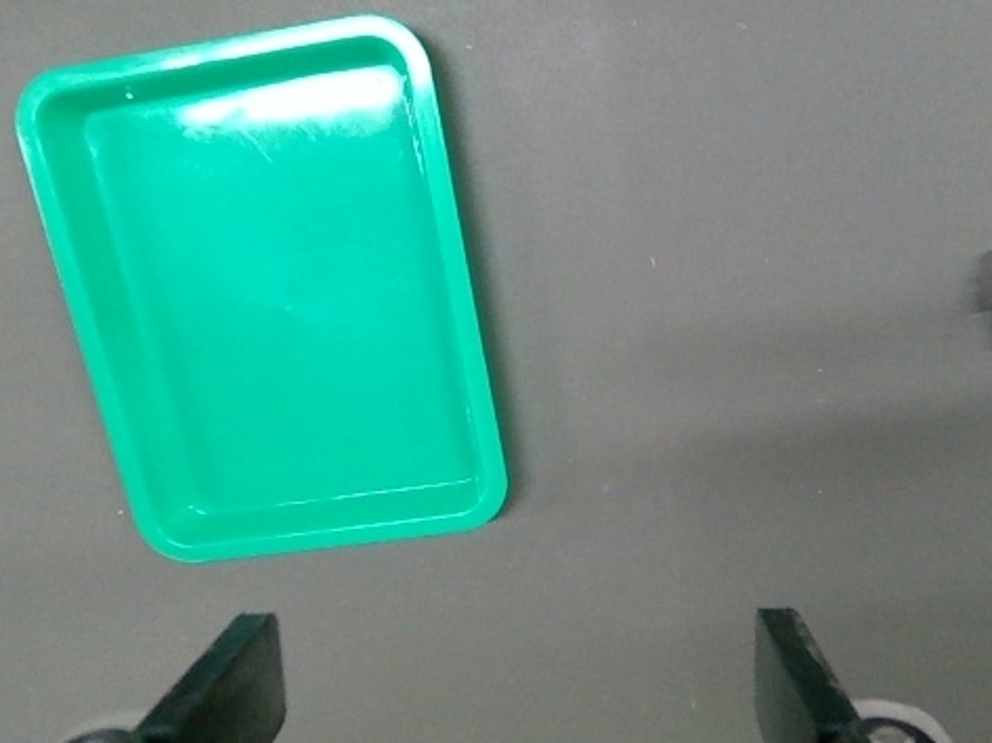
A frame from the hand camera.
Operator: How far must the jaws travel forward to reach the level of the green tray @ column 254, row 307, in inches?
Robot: 15.4 in.
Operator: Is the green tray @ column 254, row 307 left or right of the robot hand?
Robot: Left.
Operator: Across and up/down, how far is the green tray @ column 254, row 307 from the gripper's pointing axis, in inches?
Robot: Left: 8.1 in; up: 2.4 in.
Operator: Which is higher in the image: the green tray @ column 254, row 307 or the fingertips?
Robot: The green tray @ column 254, row 307.
